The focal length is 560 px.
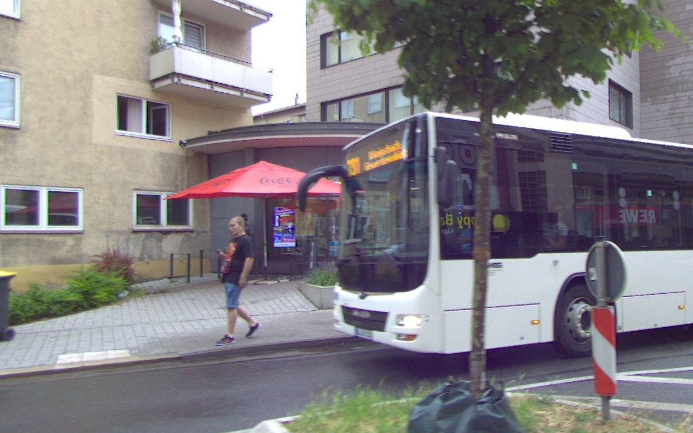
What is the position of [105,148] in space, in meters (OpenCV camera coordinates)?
(-6.90, -1.89, 17.03)

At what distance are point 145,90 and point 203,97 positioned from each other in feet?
6.11

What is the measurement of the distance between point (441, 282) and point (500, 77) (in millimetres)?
2909

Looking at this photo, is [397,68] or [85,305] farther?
[85,305]

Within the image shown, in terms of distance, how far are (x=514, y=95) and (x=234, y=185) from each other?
377 inches

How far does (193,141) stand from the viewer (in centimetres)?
1809

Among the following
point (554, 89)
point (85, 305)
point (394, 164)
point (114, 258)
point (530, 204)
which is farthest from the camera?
point (114, 258)

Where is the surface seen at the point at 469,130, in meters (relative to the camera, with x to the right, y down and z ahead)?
(0.80, -0.53, 3.52)

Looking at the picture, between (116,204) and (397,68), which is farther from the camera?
(116,204)

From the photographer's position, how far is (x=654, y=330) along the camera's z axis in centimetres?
871

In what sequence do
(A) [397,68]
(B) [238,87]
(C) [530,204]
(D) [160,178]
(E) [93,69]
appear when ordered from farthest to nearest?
(B) [238,87] → (D) [160,178] → (E) [93,69] → (C) [530,204] → (A) [397,68]

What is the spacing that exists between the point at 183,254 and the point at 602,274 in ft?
53.9

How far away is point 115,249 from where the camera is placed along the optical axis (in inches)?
678

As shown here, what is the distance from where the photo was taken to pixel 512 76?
3774mm

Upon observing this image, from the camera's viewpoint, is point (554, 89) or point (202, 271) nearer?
point (554, 89)

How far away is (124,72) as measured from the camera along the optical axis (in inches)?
690

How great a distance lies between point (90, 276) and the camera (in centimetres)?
1285

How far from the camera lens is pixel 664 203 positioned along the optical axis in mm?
11593

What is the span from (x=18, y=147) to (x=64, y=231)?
2.36m

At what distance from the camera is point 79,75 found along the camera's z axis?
54.4ft

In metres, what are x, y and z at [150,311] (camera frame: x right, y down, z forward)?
(-3.89, 1.83, 11.70)

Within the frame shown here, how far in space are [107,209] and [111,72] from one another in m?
3.88

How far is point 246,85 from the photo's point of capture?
18.8 metres
